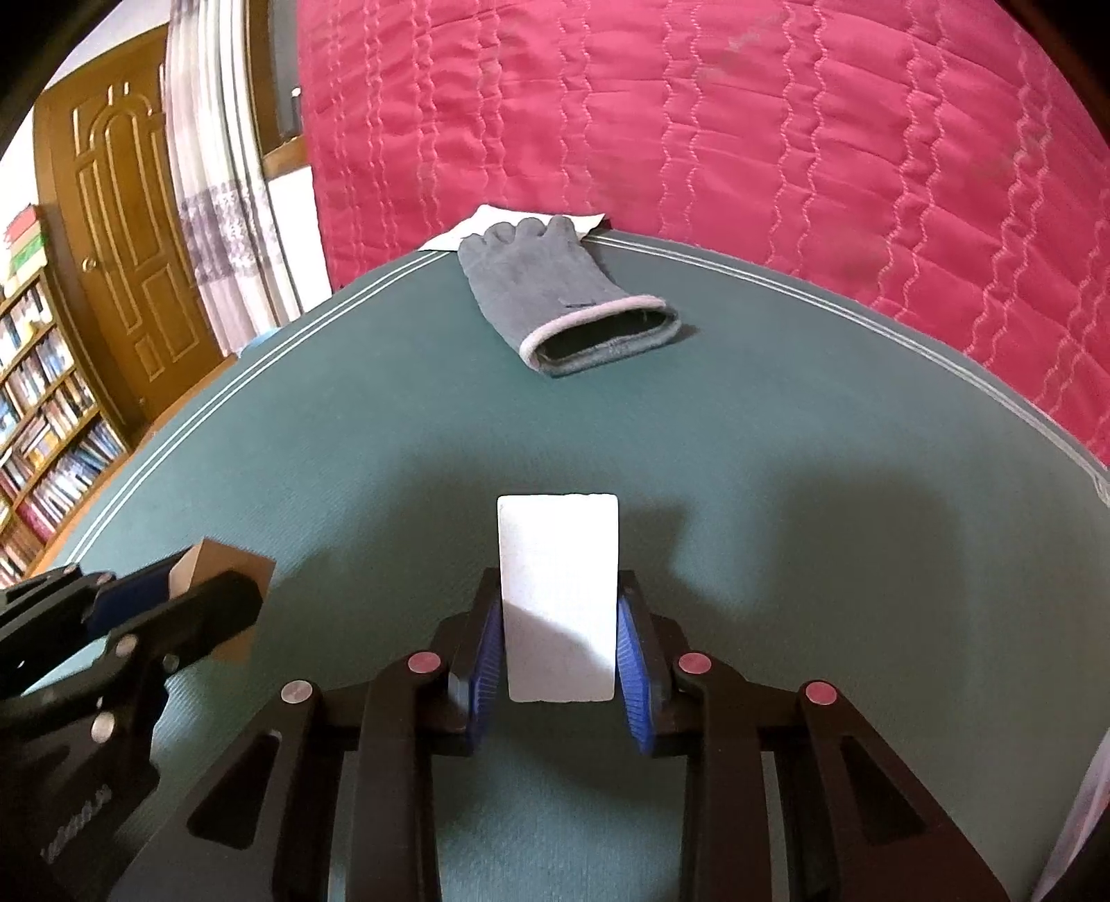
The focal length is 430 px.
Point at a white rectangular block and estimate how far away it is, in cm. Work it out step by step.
Location: (559, 597)
Opposite edges: (502, 599), (617, 597)
Apparent size = √((617 - 502)² + (599 - 597)²) = 115 px
Physical size ≈ 2.8 cm
Depth = focal length · physical size / apparent size = 430 · 2.8 / 115 = 10.5 cm
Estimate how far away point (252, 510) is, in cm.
16.0
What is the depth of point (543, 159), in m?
0.34
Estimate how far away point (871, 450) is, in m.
0.16
